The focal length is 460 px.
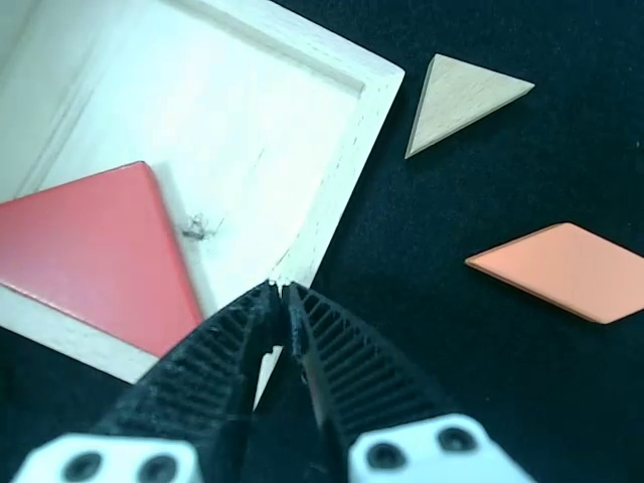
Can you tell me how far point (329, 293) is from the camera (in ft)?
0.496

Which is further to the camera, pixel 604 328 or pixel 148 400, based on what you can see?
pixel 604 328

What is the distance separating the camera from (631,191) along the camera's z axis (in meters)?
0.161

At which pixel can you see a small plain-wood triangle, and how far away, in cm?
[463, 101], 15.1 cm

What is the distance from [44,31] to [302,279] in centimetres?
11.7

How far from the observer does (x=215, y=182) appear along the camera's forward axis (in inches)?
5.92

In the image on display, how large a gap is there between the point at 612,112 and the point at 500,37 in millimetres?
48

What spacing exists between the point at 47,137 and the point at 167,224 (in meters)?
0.048

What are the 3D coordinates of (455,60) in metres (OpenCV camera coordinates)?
(0.046, -0.058, 0.152)

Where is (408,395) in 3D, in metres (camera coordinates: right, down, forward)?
(0.018, 0.032, 0.091)

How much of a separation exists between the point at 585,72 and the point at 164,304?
0.165 metres

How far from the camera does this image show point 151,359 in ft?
0.472

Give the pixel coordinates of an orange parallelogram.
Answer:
(564, 273)

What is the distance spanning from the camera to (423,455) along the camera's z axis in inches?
2.95

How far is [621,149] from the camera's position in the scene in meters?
0.162

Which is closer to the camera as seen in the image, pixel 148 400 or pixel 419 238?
pixel 148 400

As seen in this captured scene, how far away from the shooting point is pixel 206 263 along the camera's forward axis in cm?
14.8

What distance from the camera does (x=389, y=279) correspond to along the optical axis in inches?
6.01
